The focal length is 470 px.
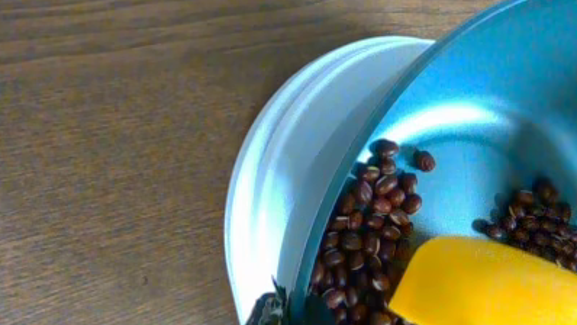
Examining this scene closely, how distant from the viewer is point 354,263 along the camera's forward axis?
0.498ft

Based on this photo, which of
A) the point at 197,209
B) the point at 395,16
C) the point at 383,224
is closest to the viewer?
the point at 383,224

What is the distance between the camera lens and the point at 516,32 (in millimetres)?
138

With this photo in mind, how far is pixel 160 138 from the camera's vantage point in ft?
0.57

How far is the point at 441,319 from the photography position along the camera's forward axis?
0.13 metres

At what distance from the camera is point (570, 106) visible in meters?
0.17

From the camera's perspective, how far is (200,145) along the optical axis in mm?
181

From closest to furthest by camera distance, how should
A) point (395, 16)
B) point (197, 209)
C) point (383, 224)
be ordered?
point (383, 224) < point (197, 209) < point (395, 16)

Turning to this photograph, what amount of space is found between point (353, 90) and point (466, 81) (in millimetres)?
38

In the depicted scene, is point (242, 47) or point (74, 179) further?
point (242, 47)

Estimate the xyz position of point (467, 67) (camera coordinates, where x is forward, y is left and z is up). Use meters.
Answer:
(0.150, -0.058, 0.031)

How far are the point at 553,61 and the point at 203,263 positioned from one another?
0.466 ft

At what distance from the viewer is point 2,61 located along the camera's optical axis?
0.16 metres

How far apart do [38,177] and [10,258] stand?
2.8 cm

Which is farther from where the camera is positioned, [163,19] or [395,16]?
[395,16]

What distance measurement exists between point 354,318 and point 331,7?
5.04 inches

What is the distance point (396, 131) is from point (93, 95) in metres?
0.11

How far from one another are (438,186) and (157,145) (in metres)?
0.10

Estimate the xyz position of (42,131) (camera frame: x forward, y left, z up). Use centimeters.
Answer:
(16.1, 8.3, 1.1)

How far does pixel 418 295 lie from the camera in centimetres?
13.2

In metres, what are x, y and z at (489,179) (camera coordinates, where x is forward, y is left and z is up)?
(0.175, -0.075, -0.006)

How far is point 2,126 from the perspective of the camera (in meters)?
0.16
